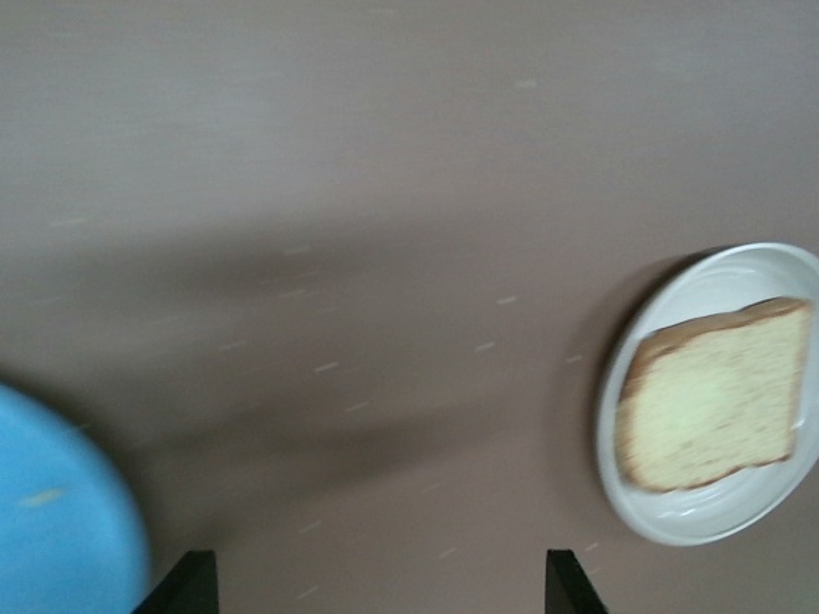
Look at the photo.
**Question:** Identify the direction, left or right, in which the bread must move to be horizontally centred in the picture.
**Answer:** left

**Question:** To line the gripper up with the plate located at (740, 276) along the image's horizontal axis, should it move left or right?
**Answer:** right

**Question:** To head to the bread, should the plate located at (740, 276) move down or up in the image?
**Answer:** down

